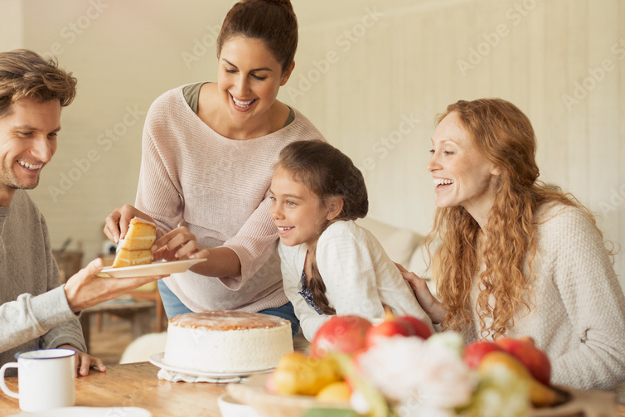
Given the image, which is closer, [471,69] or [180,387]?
[180,387]

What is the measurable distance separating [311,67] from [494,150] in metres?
6.31

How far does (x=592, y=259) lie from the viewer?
1.75 meters

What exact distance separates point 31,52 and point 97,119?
705cm

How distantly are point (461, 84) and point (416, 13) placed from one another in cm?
90

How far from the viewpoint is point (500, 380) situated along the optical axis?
2.32 feet

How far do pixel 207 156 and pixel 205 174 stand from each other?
61 mm

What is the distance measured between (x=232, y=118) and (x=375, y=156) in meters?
5.16

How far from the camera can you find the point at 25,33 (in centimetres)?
747

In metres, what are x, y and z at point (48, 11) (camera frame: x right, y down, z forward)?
(-2.79, -2.09, 7.24)

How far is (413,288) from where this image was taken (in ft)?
7.12

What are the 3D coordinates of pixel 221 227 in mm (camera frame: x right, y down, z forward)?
(-307, 64, 2366)

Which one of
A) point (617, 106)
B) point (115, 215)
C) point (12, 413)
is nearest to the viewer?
point (12, 413)

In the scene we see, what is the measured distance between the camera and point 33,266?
209 cm

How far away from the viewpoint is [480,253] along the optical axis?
2.05 metres

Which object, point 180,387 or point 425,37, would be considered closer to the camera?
point 180,387

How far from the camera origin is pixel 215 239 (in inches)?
93.5

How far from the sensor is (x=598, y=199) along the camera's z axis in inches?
227

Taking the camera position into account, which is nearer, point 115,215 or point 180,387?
point 180,387

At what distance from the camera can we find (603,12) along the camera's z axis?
18.4 feet

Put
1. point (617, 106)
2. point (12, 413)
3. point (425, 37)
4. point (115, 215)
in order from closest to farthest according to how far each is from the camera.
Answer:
point (12, 413) → point (115, 215) → point (617, 106) → point (425, 37)

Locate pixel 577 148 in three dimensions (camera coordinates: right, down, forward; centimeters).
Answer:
(217, -49, 586)

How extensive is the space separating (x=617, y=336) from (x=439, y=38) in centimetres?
537
